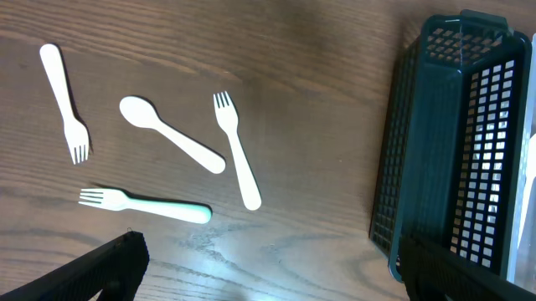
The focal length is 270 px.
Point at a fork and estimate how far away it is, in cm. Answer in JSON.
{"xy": [75, 130], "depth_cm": 34.5}
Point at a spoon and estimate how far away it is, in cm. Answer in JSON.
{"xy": [138, 111], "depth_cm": 35.1}
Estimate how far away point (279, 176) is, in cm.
36.2
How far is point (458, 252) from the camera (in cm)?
34.5
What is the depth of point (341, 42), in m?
0.378
